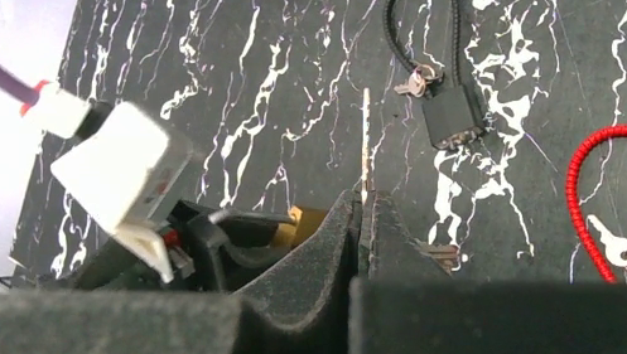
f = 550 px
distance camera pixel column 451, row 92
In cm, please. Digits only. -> 33.6
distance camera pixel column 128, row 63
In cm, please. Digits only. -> 62.6
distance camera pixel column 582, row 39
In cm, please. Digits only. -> 30.2
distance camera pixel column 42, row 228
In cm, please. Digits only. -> 69.1
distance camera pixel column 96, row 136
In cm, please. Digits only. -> 24.4
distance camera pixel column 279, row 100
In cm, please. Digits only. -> 46.2
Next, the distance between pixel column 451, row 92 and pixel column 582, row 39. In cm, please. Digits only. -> 8.5
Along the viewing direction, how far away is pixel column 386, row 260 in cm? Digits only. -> 9.3
